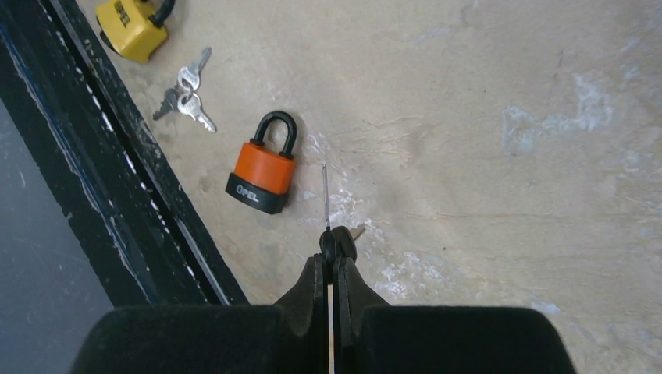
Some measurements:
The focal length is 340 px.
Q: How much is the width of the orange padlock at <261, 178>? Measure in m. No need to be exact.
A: 0.04 m
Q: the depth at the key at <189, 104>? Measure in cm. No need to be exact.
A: 28 cm
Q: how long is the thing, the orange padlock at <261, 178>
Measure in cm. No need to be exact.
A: 7 cm
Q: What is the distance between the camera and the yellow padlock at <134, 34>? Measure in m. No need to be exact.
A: 0.26 m
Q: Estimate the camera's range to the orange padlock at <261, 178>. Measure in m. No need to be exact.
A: 0.24 m
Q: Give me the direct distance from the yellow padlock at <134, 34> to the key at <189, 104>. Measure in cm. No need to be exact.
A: 6 cm
